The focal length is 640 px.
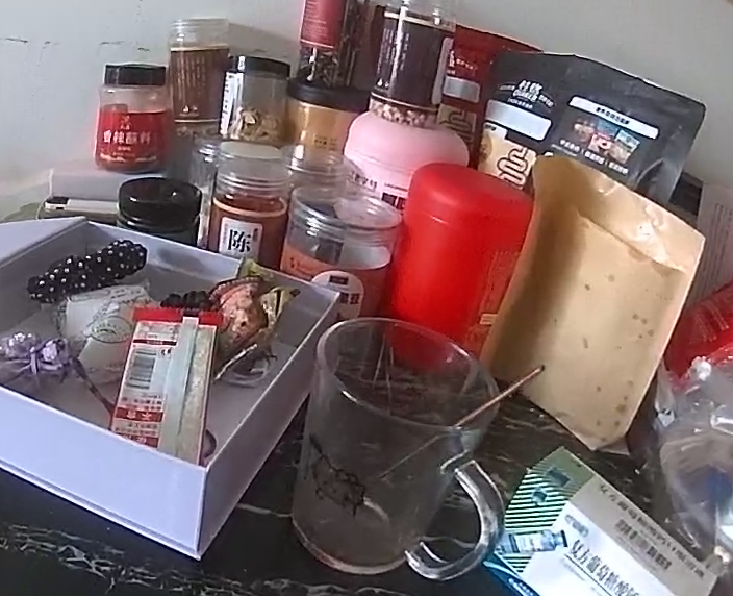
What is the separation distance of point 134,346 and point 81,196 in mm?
297

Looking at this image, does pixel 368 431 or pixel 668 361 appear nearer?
pixel 368 431

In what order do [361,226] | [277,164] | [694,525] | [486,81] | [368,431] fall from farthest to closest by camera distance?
[486,81], [277,164], [361,226], [694,525], [368,431]

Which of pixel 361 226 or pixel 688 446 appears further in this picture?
pixel 361 226

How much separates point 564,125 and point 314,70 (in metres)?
0.240

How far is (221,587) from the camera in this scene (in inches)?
11.12

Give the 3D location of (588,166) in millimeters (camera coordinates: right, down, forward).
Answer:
(169, -103, 454)

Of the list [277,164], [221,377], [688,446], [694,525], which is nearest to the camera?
[694,525]

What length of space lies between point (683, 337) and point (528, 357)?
0.129 m

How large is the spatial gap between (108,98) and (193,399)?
0.367 meters

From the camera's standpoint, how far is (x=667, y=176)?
0.425 meters

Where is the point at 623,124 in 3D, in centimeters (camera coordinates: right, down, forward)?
(20.5, -14.1, 46.2)

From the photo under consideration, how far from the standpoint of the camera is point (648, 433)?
0.470 meters

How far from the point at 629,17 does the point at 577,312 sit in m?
0.385

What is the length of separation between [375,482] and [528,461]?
0.208 m

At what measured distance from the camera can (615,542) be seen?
28.6 centimetres

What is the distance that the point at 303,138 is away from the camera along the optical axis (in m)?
0.598

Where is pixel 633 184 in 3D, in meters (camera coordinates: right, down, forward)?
(0.202, -0.091, 0.446)

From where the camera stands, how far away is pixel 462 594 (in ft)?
1.049

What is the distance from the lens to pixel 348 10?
57.1cm

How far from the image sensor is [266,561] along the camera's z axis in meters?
0.305

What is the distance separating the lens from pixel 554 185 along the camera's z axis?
0.442m
